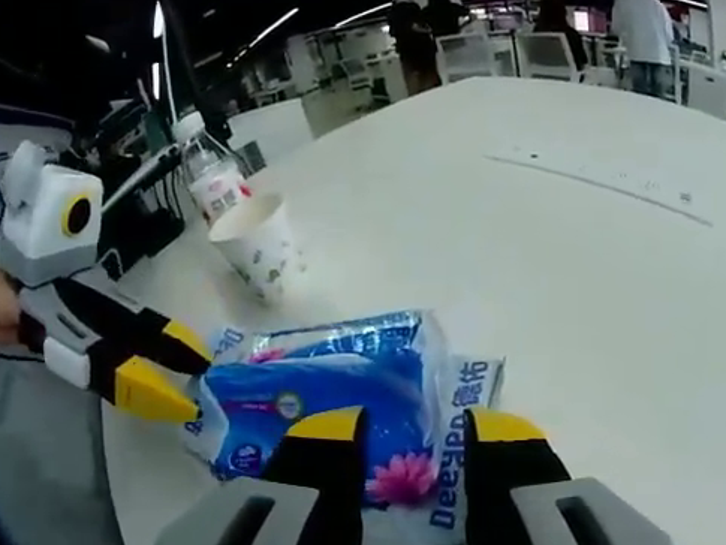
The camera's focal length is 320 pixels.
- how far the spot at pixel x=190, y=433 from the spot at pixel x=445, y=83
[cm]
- 290.6 centimeters
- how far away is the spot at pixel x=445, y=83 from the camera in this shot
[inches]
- 92.1 inches
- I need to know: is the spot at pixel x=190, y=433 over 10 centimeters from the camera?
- yes
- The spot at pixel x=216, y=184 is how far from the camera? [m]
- 0.266 meters
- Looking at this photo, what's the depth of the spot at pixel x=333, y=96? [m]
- 4.618 meters
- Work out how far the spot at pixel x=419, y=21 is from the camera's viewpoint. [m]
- 2.248 meters
